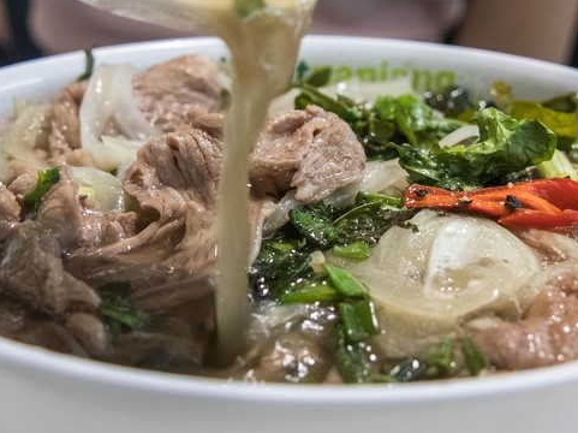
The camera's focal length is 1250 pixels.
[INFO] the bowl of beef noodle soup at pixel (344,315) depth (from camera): 25.9 centimetres
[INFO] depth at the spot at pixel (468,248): 27.4 centimetres
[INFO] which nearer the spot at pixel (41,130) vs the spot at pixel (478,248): the spot at pixel (478,248)
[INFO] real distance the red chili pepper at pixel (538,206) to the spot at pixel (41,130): 13.2 centimetres
